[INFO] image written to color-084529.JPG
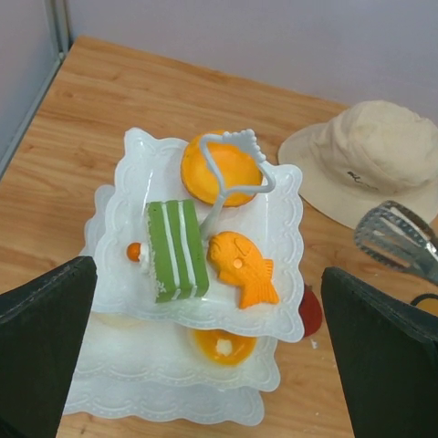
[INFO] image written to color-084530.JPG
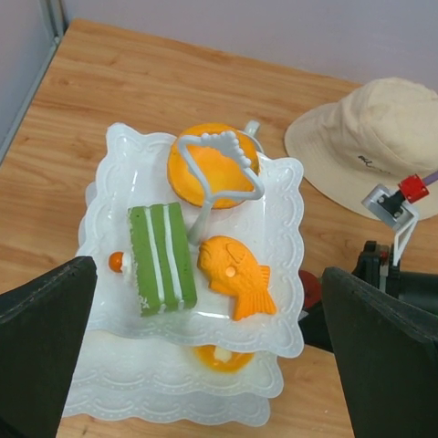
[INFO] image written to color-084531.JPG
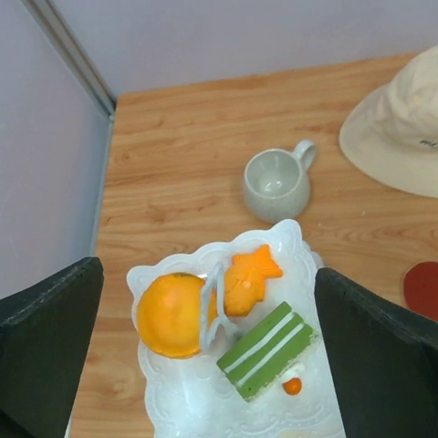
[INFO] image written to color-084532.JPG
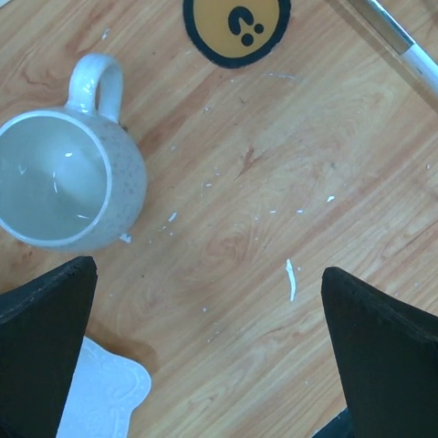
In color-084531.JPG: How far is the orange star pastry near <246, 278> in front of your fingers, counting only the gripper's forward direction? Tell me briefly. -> Looks like 7.6 centimeters.
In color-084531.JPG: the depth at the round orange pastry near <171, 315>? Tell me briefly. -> The depth is 27.6 centimeters.
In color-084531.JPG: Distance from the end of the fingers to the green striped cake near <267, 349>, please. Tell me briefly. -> Distance is 13.0 centimeters.
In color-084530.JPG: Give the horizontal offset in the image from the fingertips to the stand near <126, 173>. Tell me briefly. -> 6.0 centimeters to the left, roughly.
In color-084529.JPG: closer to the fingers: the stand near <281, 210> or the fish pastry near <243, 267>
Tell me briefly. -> The fish pastry, it's closer.
